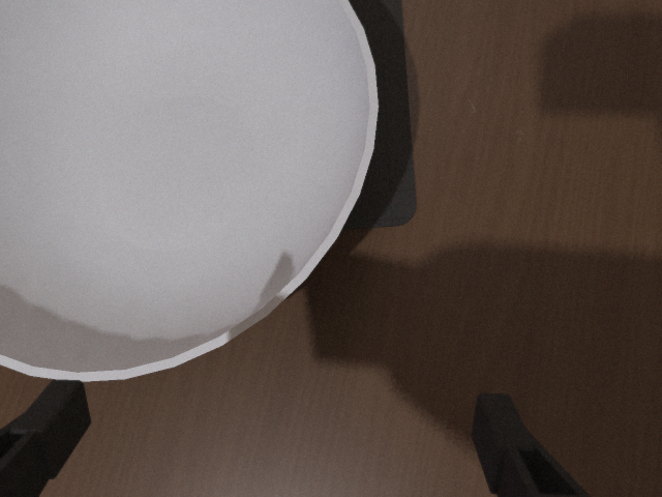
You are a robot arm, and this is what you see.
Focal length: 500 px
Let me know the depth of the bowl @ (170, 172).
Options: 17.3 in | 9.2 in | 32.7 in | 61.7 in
9.2 in
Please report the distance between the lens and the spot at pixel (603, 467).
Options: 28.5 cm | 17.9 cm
17.9 cm
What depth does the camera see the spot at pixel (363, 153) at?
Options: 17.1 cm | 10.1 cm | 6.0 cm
17.1 cm
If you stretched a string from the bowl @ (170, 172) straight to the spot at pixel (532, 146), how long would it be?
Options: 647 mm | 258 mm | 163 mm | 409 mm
163 mm
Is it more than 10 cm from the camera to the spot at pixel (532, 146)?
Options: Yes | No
Yes
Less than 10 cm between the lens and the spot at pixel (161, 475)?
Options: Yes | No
No
